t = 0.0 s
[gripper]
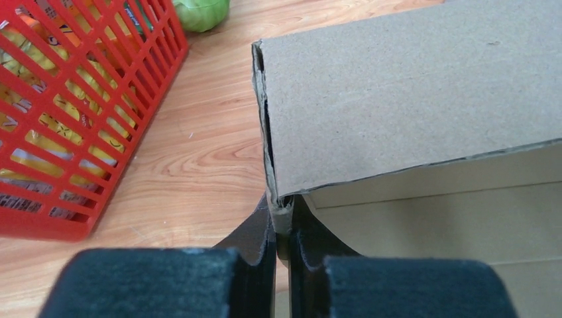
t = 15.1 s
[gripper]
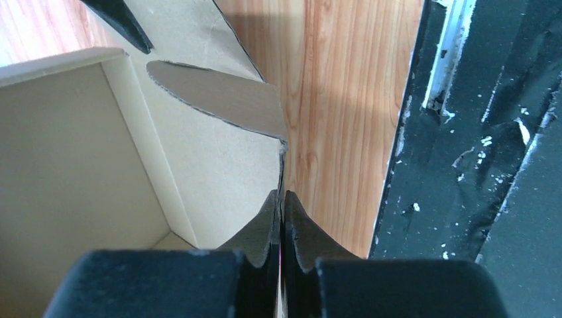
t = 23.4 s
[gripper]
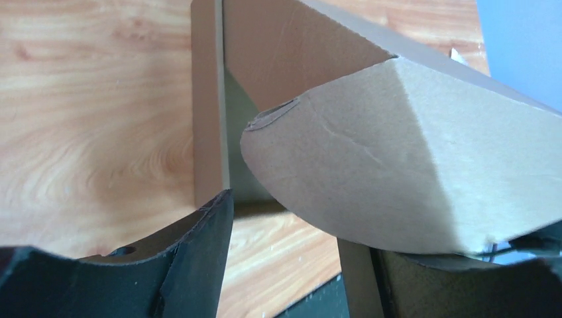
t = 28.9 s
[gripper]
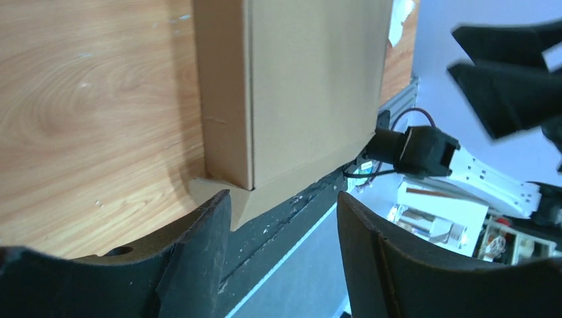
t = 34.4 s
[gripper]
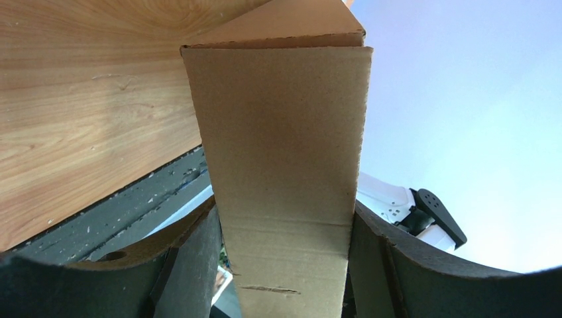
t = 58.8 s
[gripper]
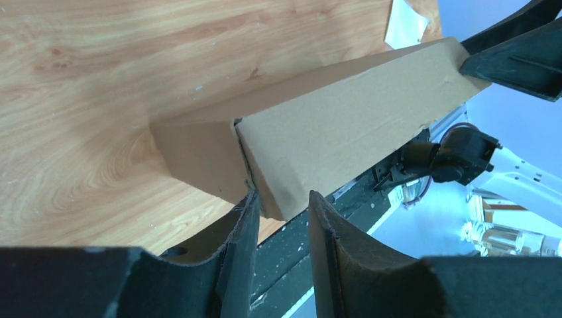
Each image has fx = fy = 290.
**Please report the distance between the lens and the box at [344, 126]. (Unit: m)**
Approximately 0.182 m.

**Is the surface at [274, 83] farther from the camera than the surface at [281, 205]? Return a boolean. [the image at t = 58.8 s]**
true

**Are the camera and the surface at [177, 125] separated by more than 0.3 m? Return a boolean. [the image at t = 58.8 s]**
false

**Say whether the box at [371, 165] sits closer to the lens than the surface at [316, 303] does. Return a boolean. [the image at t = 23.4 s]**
true

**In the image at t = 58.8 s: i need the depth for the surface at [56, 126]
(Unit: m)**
It's about 0.244 m away.

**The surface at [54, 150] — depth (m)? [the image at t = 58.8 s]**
Estimated at 0.245 m.

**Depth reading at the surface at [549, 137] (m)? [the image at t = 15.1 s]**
I'd estimate 0.131 m.

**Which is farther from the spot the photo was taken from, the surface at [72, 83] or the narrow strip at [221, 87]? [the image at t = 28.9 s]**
The narrow strip at [221, 87] is farther.

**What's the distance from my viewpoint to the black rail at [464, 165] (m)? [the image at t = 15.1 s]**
Approximately 0.159 m.

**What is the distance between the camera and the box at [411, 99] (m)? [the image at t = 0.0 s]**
The camera is 0.086 m from the box at [411, 99].

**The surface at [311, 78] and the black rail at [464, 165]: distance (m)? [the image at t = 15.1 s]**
Around 0.107 m.

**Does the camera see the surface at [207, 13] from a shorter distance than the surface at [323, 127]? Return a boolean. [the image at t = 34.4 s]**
false

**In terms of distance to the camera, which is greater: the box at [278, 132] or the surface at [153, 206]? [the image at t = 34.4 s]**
My answer is the surface at [153, 206].

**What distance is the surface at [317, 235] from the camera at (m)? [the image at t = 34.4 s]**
About 0.118 m.

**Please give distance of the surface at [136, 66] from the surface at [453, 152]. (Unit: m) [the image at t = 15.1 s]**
It comes to 0.263 m.

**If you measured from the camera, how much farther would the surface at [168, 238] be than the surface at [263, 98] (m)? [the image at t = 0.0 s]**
That's about 0.168 m.

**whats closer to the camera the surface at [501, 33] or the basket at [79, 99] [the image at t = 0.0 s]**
The nearer one is the surface at [501, 33].

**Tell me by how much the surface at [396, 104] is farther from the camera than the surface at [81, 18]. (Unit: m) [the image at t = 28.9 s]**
0.488 m.

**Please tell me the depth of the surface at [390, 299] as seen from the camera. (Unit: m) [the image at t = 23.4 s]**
Around 0.071 m.

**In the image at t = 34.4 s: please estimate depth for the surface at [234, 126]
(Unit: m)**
The depth is 0.092 m.

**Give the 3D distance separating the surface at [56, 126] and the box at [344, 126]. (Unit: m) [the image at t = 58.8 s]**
Around 0.244 m.

